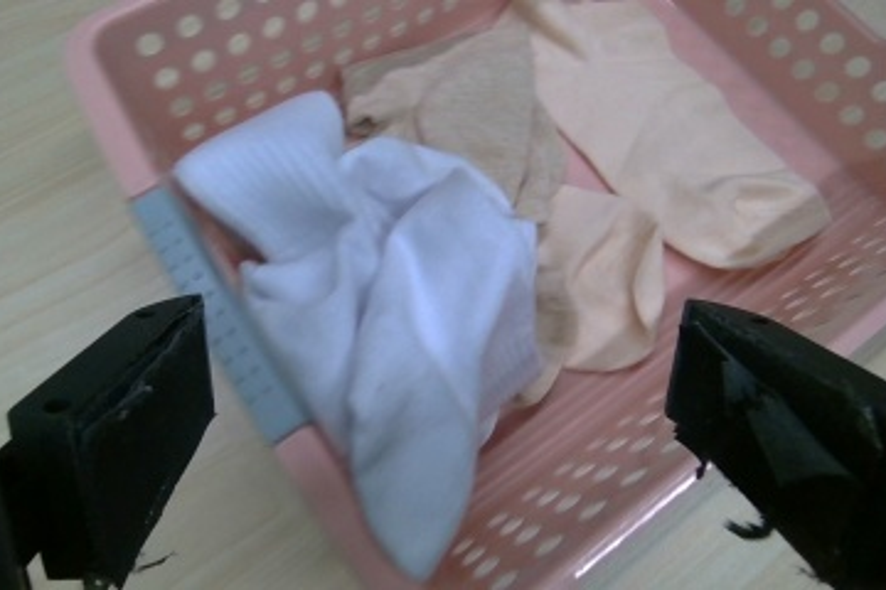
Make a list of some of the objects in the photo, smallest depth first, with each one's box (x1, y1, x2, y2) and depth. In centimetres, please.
1. white sock: [175, 93, 539, 580], 15.2 cm
2. beige sock: [519, 187, 664, 403], 22.9 cm
3. beige sock: [342, 20, 564, 221], 23.0 cm
4. beige sock: [514, 0, 829, 268], 26.4 cm

